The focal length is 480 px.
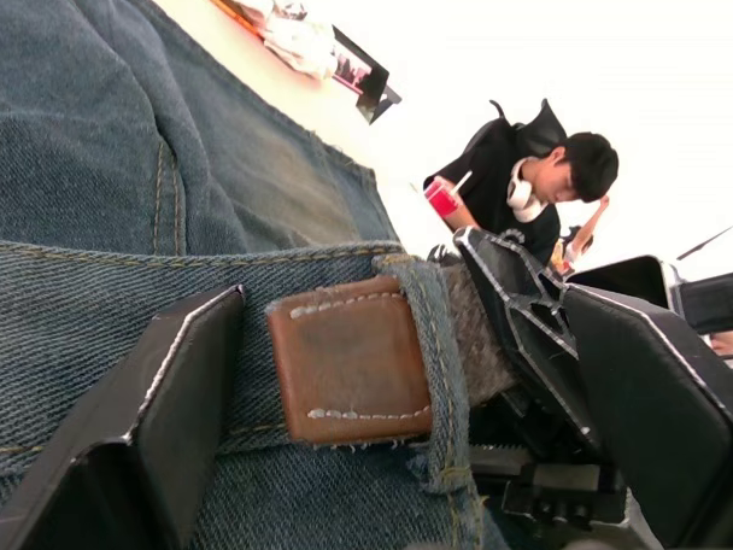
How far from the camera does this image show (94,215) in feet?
0.47

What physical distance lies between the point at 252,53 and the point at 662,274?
0.44m

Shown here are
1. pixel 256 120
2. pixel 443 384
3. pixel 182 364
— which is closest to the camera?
pixel 182 364

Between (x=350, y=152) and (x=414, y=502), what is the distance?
0.47 metres

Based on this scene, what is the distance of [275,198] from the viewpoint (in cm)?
29.0

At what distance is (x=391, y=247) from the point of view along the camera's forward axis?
0.12m

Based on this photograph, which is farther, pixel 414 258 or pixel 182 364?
pixel 414 258

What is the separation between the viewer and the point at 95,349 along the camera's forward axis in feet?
0.31

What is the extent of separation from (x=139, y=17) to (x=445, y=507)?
31.4 cm

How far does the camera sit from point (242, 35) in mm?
491

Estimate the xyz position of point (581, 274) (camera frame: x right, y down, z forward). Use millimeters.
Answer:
(90, 0, 197)

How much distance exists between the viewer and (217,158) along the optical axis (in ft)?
0.82

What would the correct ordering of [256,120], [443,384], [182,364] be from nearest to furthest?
1. [182,364]
2. [443,384]
3. [256,120]

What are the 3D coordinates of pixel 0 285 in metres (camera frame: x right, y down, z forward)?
(-0.072, 0.002, 0.092)

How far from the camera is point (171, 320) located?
0.257ft

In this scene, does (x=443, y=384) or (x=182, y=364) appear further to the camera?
(x=443, y=384)

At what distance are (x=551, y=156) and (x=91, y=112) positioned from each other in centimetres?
134.0

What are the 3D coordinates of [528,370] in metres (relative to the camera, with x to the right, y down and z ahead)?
(0.038, 0.022, 0.110)

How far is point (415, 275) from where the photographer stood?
0.10 m

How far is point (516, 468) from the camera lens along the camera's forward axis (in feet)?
0.46

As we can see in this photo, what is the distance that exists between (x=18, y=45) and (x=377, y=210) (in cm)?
31.0

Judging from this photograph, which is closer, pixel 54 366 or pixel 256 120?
pixel 54 366

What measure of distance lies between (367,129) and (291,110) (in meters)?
0.26
